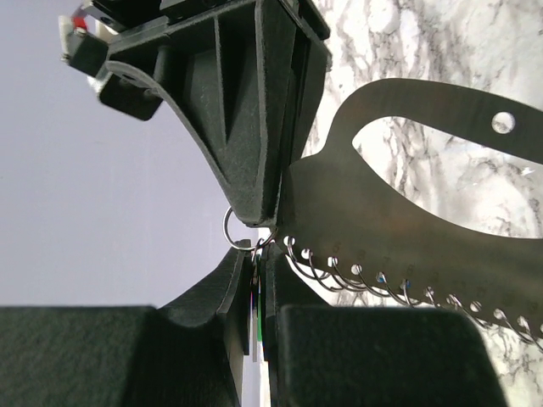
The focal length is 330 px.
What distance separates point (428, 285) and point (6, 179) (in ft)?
2.094

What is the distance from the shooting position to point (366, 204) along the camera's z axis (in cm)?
12.2

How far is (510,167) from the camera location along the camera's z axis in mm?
284

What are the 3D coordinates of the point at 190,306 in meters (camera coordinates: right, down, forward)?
(-0.019, 0.023, 0.077)

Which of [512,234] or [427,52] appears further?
[427,52]

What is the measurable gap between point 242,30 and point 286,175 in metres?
0.060

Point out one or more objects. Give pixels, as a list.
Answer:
- keyring (226,227)
- thin key (255,327)

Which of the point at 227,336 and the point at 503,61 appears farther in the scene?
the point at 503,61

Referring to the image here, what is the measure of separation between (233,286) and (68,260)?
586mm

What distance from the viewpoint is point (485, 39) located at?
0.306 m

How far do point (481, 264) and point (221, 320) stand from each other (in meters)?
0.101

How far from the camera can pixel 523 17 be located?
0.914ft

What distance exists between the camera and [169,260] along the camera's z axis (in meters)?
0.650

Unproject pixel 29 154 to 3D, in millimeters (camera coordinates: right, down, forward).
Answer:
(-404, -87, 542)

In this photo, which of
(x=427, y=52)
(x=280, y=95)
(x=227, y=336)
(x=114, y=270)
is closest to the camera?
(x=227, y=336)

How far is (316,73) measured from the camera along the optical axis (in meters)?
0.144

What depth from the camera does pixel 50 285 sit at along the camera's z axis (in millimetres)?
549

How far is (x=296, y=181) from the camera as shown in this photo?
125 millimetres
